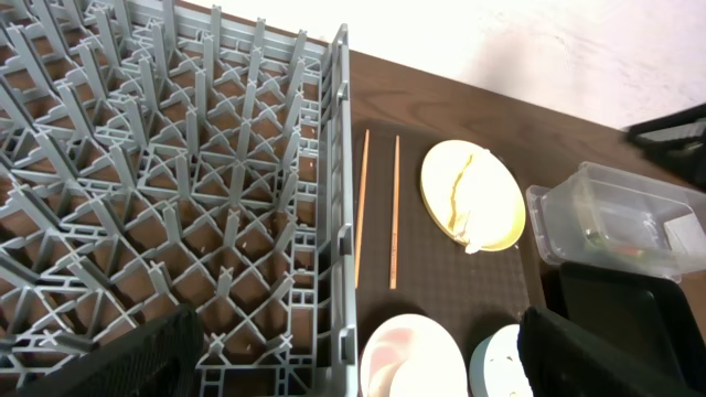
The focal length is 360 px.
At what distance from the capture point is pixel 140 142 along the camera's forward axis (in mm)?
393

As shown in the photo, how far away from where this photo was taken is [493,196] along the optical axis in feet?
1.874

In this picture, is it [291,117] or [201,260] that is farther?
[291,117]

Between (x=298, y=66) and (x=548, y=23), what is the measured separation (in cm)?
42.3

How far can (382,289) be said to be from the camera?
1.433ft

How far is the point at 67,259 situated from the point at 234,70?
11.57 inches

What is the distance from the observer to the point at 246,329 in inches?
13.95

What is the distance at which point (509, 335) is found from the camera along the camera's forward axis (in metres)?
0.430

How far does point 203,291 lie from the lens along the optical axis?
0.360 meters

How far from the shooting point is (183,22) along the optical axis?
1.582ft

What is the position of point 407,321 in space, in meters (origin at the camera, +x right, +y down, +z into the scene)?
(0.056, 0.132, 0.384)

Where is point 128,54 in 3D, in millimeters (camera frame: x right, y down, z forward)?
(-286, -182, 447)

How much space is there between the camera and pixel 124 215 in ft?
1.169

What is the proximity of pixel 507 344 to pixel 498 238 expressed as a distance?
0.514 ft

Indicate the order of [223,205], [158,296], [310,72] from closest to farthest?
[158,296] < [223,205] < [310,72]

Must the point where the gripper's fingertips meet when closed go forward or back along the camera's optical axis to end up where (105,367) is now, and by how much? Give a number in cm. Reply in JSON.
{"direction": "back", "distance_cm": 3.4}

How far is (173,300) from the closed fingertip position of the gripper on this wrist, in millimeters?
307

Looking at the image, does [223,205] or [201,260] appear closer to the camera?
[201,260]

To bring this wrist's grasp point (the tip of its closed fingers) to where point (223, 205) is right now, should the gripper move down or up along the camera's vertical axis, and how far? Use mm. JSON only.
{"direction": "up", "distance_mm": 26}

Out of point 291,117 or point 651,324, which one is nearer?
point 291,117

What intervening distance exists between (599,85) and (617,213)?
0.835ft

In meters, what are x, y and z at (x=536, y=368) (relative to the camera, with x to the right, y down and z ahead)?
(0.045, 0.042, 0.088)

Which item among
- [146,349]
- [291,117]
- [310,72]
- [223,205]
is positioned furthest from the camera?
[310,72]

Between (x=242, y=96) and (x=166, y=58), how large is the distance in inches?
3.95

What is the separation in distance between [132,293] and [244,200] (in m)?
0.142

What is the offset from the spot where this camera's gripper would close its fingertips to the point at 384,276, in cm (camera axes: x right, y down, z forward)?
(3.7, 6.2, 35.0)

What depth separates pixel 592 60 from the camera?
644 mm
